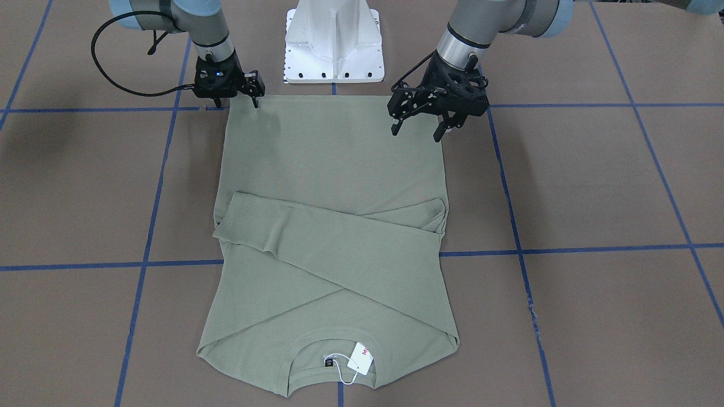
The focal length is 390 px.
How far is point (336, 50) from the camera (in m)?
0.984
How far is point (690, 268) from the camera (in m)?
0.858
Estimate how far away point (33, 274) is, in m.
0.788
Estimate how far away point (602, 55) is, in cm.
112.2
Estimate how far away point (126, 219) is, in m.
0.850
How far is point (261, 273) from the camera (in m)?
0.808
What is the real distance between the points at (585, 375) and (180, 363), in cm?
77.5
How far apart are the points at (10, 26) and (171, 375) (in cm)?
106.4
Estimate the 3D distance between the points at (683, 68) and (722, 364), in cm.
82.1
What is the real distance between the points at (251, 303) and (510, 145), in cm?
71.2
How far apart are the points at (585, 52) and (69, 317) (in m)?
1.425
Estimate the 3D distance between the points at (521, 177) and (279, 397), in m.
0.711
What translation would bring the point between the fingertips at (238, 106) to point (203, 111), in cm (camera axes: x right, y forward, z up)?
-8.7, -0.1, -1.1
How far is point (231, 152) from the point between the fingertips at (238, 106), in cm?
13.2
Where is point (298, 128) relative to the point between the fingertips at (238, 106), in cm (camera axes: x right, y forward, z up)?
15.1, -0.9, -5.7
